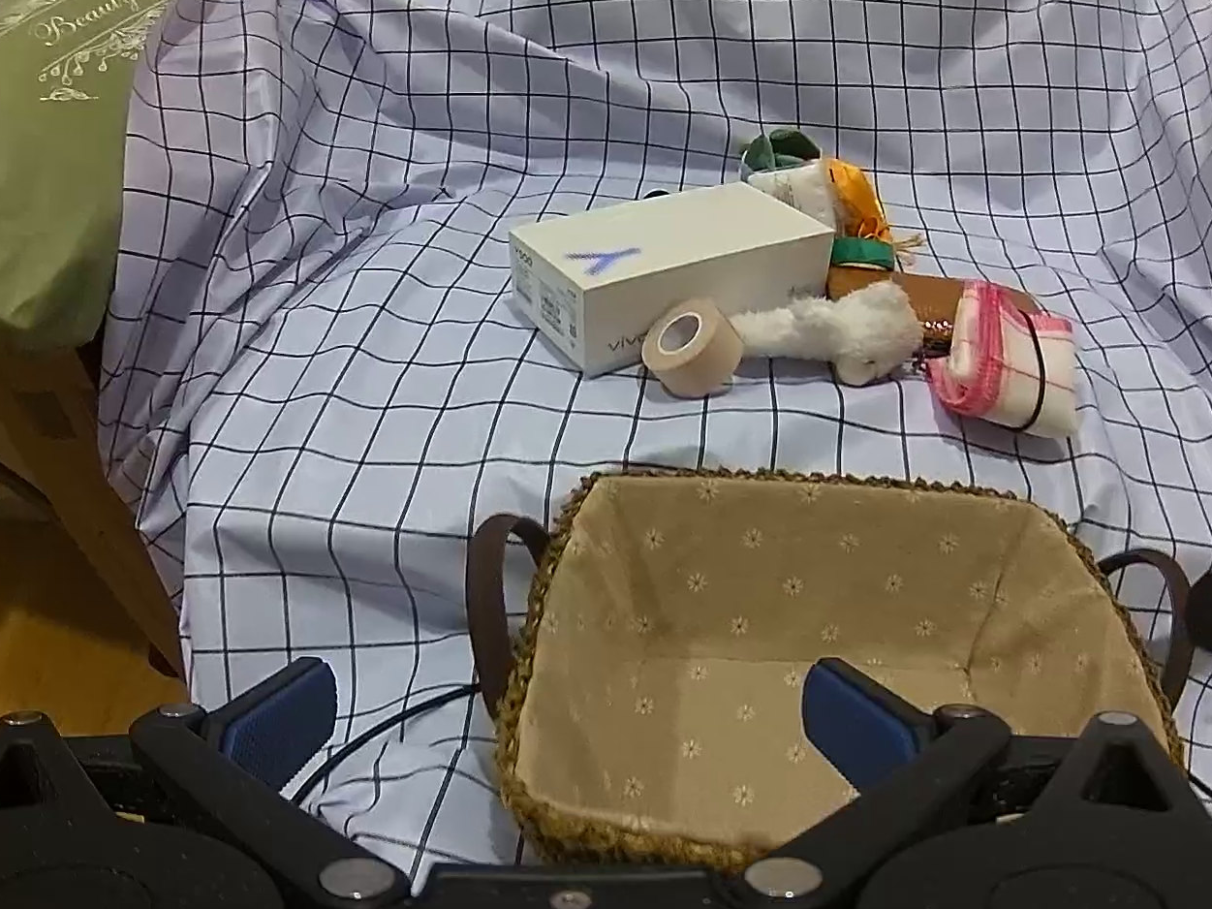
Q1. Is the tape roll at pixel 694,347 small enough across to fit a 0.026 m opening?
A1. no

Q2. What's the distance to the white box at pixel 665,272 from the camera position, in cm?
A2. About 37.3 cm.

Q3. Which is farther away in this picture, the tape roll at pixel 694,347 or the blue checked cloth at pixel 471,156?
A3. The blue checked cloth is more distant.

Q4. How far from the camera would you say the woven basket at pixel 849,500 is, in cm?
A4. Close to 32.0 cm.

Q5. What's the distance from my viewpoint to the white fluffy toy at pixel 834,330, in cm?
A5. It's about 35.2 cm away.

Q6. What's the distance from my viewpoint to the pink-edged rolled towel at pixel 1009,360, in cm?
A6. That's 30.6 cm.

